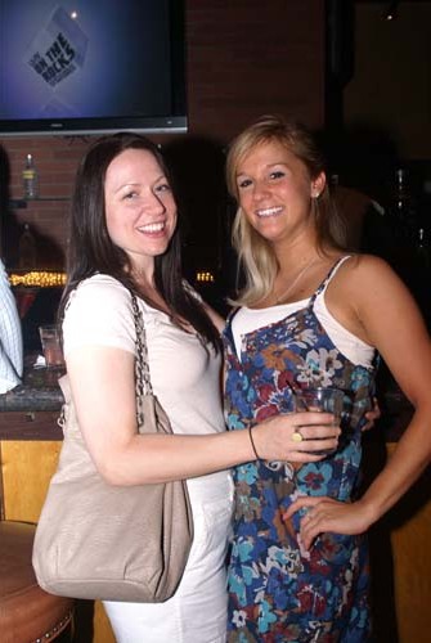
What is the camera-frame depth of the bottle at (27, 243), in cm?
475.0
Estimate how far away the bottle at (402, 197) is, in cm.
310.0
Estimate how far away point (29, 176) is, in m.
4.708
